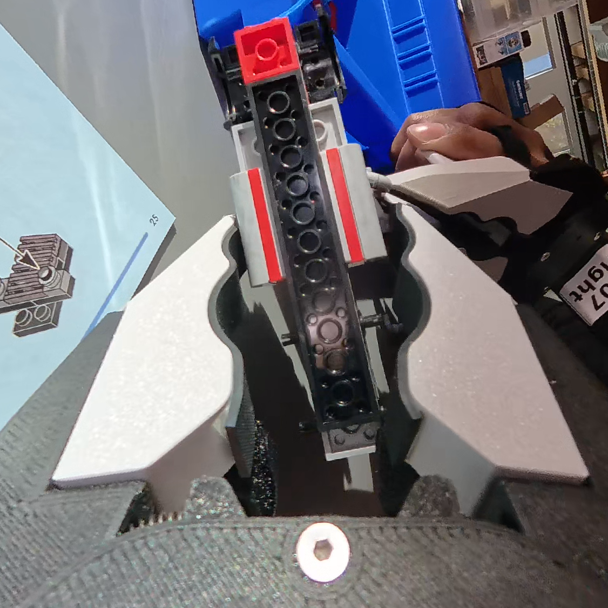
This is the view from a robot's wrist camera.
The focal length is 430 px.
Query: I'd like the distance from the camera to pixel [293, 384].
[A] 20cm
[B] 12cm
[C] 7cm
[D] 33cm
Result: A
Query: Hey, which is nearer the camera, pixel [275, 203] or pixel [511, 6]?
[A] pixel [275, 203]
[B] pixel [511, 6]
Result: A
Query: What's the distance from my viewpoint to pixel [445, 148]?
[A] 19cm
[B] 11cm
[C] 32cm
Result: A
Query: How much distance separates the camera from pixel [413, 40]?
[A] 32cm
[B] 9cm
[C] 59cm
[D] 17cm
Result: A
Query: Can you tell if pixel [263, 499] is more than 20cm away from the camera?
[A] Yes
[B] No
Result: B
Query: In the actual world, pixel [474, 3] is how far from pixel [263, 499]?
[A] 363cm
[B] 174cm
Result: B
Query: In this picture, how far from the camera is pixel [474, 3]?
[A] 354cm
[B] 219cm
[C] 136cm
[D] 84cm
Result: C
